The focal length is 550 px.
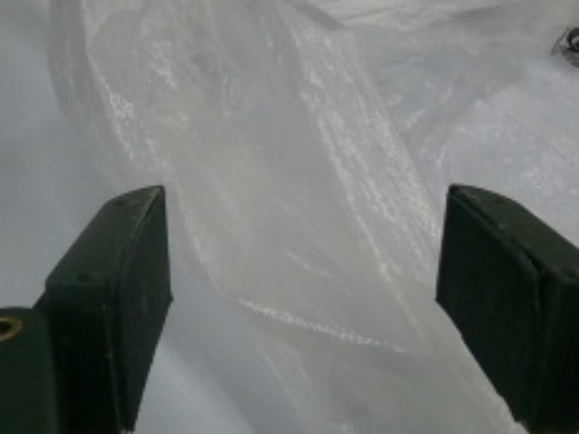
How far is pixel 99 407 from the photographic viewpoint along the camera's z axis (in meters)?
0.072

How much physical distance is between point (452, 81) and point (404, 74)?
0.061 ft

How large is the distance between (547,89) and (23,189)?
0.206 metres

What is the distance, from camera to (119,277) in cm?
7.1

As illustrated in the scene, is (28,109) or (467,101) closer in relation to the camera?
(467,101)

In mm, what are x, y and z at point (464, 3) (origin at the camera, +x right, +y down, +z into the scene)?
(74, -90, 230)

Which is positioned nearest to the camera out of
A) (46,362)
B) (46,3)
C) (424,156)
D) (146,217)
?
(46,362)

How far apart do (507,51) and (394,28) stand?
46 mm

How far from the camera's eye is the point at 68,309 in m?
0.069

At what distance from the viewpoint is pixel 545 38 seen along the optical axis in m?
0.217

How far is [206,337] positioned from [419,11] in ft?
0.530

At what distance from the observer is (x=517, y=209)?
91 mm

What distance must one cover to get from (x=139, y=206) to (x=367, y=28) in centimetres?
17.2

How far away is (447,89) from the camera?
21.1 cm

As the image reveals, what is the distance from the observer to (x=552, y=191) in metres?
0.182

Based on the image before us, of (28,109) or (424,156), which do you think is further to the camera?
(28,109)

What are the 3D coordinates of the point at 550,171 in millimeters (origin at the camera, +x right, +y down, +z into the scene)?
(88, -15, 186)

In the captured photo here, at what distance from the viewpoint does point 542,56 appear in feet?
0.702

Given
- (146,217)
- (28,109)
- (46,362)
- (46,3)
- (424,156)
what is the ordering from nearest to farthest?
(46,362)
(146,217)
(424,156)
(28,109)
(46,3)

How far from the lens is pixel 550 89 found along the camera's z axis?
0.205 meters

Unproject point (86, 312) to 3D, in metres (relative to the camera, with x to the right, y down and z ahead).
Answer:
(-0.026, 0.012, 0.068)

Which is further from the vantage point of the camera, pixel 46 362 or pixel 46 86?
pixel 46 86

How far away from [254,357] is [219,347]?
0.038ft
